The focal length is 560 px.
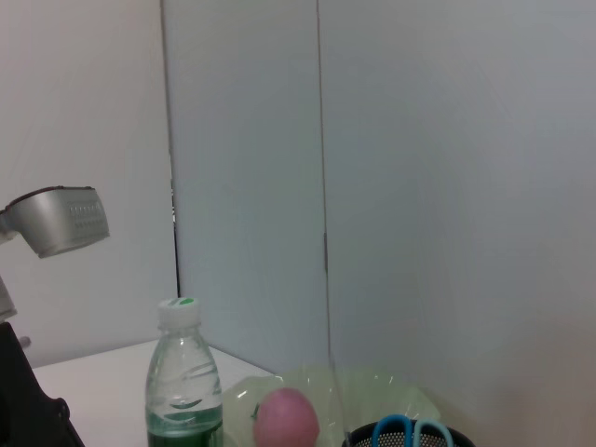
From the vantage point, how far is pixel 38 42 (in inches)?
32.73

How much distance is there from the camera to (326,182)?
656mm

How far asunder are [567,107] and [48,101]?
0.72 m

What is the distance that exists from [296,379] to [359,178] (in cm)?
23.6

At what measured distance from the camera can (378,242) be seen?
0.60 meters

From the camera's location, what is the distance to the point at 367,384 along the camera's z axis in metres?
0.61

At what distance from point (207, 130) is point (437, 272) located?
1.521 ft

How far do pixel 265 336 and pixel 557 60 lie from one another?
20.55 inches

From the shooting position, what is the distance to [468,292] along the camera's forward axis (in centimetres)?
51.6

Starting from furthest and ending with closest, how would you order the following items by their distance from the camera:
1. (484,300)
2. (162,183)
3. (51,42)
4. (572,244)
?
(162,183) → (51,42) → (484,300) → (572,244)

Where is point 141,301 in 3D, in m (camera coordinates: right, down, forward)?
(-0.276, 0.129, 0.956)

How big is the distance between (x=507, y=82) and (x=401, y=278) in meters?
0.22

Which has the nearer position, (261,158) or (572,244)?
(572,244)

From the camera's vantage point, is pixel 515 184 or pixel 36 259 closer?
pixel 515 184

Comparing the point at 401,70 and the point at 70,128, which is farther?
the point at 70,128

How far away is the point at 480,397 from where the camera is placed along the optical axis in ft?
1.71

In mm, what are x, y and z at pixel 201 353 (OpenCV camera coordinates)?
(-83, 103, 454)

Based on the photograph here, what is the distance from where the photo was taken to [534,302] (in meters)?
0.47

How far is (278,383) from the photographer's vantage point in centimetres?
62.5

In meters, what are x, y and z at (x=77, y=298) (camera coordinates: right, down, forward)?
(-0.359, 0.116, 0.899)

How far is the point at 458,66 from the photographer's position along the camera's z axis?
19.79 inches

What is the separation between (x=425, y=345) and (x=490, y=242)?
133 mm

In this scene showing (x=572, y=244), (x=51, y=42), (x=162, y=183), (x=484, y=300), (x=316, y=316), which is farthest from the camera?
(x=162, y=183)
